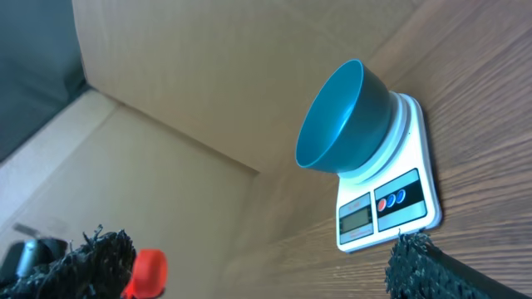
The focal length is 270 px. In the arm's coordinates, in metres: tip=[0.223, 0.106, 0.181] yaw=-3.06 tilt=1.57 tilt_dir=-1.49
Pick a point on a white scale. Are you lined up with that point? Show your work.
White scale: at (386, 202)
Spot straight below the gripper: below the image
Error right in the image ≈ -0.035 m
Error up in the image ≈ 0.189 m
Image right, in the arm's axes = (cos(yaw), sin(yaw)) = (cos(-3.06), sin(-3.06)) = (-0.997, -0.082)
Image up, in the arm's axes = (-sin(yaw), cos(yaw)) = (0.082, -0.997)
Move = error right · image right + error up · image up = -0.035 · (-0.997, -0.082) + 0.189 · (0.082, -0.997) = (0.050, -0.186) m
New position = tip + move = (0.223, 0.106) + (0.050, -0.186) = (0.273, -0.080) m
Length of the move = √(0.050² + (-0.186)²) = 0.193 m
Lined up (within 0.02 m)? 0.193 ≥ 0.02, so no
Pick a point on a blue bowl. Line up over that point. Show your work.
Blue bowl: at (344, 128)
Spot straight below the gripper: below the image
Error right in the image ≈ 0.012 m
Error up in the image ≈ 0.219 m
Image right, in the arm's axes = (cos(yaw), sin(yaw)) = (cos(-3.06), sin(-3.06)) = (-0.997, -0.082)
Image up, in the arm's axes = (-sin(yaw), cos(yaw)) = (0.082, -0.997)
Move = error right · image right + error up · image up = 0.012 · (-0.997, -0.082) + 0.219 · (0.082, -0.997) = (0.006, -0.219) m
New position = tip + move = (0.223, 0.106) + (0.006, -0.219) = (0.229, -0.113) m
Length of the move = √(0.006² + (-0.219)²) = 0.219 m
Already lined up (within 0.02 m)? 0.219 ≥ 0.02, so no
